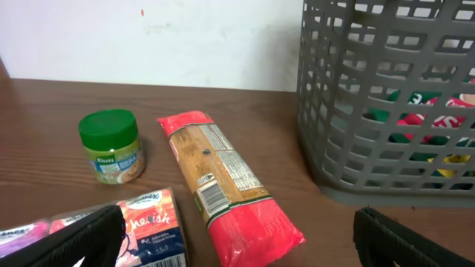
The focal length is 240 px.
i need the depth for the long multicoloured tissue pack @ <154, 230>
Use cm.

21.0 cm or so.

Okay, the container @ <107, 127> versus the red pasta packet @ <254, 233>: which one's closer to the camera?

The red pasta packet is in front.

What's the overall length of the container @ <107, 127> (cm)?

I'd guess 9.7 cm.

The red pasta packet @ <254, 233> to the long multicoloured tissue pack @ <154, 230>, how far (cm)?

About 9.6 cm.

